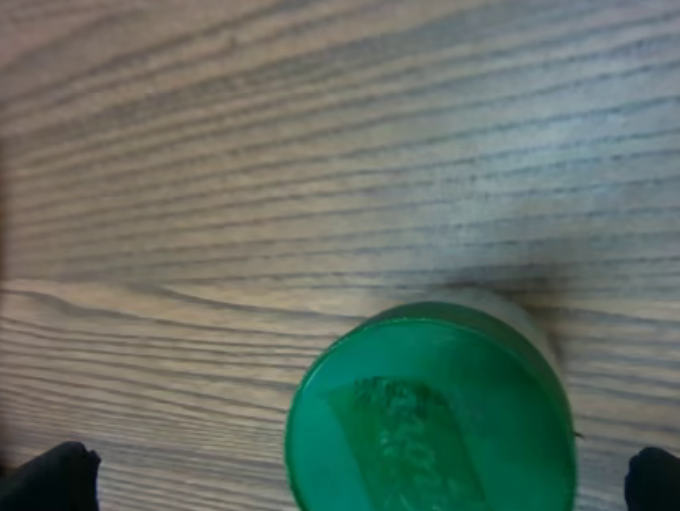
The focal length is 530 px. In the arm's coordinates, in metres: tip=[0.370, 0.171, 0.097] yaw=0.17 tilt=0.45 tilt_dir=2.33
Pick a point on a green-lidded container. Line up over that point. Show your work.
Green-lidded container: pixel (433, 446)
Where the gripper would land: (401, 432)
Error right in the image: about 0.008 m
Error up in the image: about -0.002 m
Image right, in the arm's axes = (cos(yaw), sin(yaw)) = (cos(0.17), sin(0.17)) = (0.986, 0.169)
Image up, in the arm's axes = (-sin(yaw), cos(yaw)) = (-0.169, 0.986)
Move = error right * image right + error up * image up = 0.008 * (0.986, 0.169) + (-0.002) * (-0.169, 0.986) = (0.008, -0.001) m
New position = tip + move = (0.370, 0.171) + (0.008, -0.001) = (0.378, 0.170) m
Distance to move = sqrt(0.008^2 + (-0.001)^2) = 0.008 m
Lined up before the move (within 0.02 m)? 0.008 < 0.02, so yes
